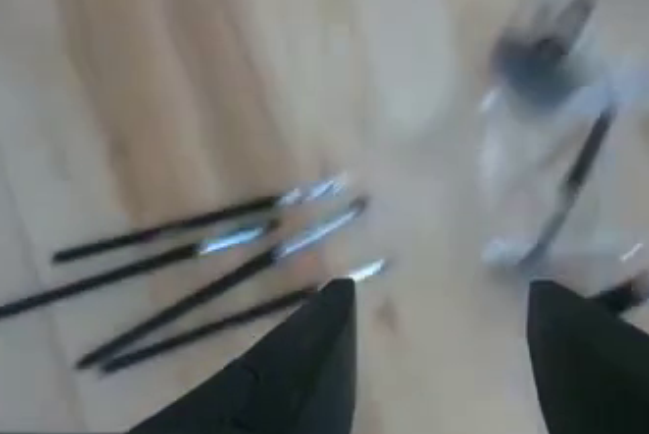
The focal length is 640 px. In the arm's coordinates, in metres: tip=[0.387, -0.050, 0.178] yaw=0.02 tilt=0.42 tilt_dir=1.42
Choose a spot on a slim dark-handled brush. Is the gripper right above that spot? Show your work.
Slim dark-handled brush: at (334, 224)
Where the gripper would land: (373, 252)
Error right in the picture ≈ -0.018 m
Error up in the picture ≈ 0.013 m
Picture right, in the arm's axes = (cos(yaw), sin(yaw)) = (cos(0.02), sin(0.02)) = (1.000, 0.020)
Picture up, in the arm's axes = (-sin(yaw), cos(yaw)) = (-0.020, 1.000)
Move = error right · picture right + error up · picture up = -0.018 · (1.000, 0.020) + 0.013 · (-0.020, 1.000) = (-0.018, 0.013) m
Target = tip + move = (0.387, -0.050) + (-0.018, 0.013) = (0.369, -0.037) m
Distance to move = √((-0.018)² + 0.013²) = 0.022 m
Lined up (within 0.02 m)? 0.022 ≥ 0.02, so no
